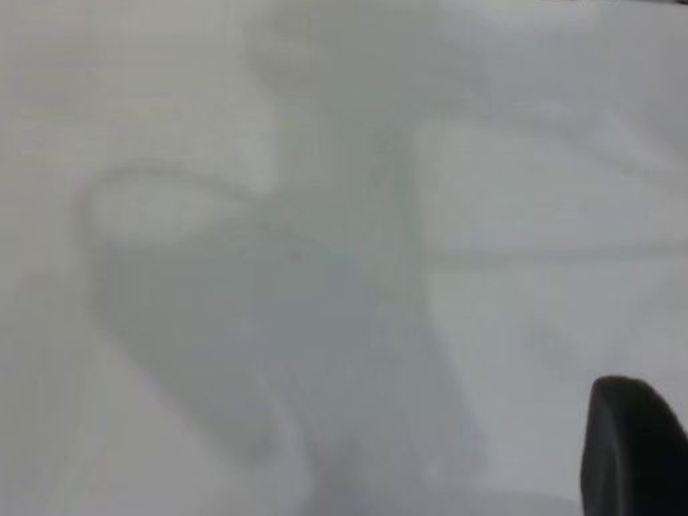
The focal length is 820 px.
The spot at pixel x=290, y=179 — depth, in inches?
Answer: 13.4 inches or so.
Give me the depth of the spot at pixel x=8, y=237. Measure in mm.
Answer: Roughly 290 millimeters.
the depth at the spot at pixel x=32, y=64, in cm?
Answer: Around 32.3 centimeters.
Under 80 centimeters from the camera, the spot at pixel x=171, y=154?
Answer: Yes
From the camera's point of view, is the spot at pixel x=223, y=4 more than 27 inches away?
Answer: No
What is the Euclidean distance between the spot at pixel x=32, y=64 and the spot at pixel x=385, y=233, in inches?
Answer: I'd say 6.0 inches.
